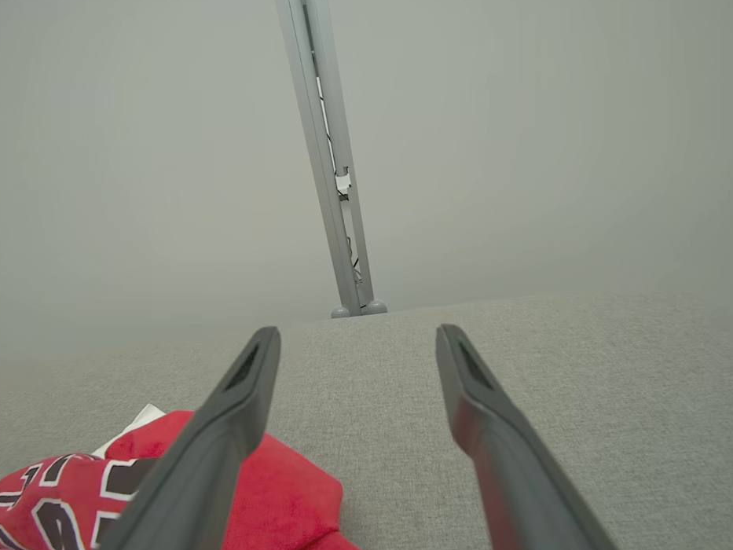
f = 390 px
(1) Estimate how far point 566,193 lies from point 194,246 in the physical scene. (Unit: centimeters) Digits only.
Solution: 64.4
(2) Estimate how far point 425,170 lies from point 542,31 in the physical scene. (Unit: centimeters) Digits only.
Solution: 24.9
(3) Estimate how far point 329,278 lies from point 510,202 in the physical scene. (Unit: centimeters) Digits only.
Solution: 33.6
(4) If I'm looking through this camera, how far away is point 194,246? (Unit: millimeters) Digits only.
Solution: 694
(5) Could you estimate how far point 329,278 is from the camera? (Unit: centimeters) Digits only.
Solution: 71.4
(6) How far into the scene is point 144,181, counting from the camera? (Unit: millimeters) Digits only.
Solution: 648
